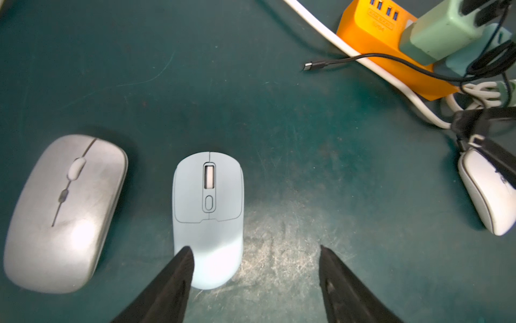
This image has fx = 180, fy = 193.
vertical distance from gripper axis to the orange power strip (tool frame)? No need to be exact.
Looks like 12 cm up.

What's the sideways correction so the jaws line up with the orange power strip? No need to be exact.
13 cm to the right.

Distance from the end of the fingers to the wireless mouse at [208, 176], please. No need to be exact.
Estimated at 7 cm.

